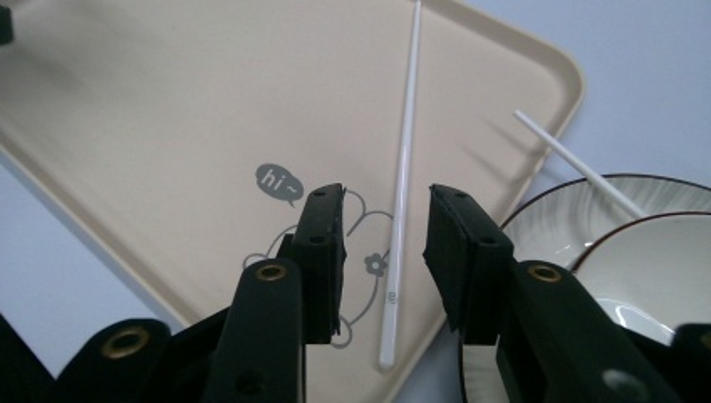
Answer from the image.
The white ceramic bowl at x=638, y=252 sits 133 mm from the camera.
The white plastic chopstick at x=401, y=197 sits 203 mm from the camera.
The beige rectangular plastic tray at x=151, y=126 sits 228 mm from the camera.
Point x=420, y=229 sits 196 mm from the camera.
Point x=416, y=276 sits 185 mm from the camera.
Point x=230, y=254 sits 192 mm from the camera.
